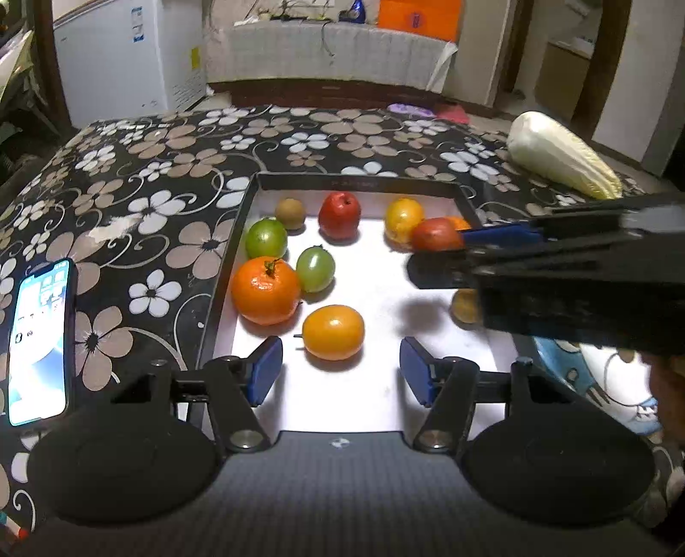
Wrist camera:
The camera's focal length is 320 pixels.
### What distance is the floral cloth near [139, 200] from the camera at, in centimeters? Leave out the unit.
28.2

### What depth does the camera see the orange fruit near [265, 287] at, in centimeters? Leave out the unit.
17.6

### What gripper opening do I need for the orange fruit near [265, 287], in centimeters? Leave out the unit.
4.1

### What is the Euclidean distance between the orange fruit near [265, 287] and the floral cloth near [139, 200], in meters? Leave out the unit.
0.217

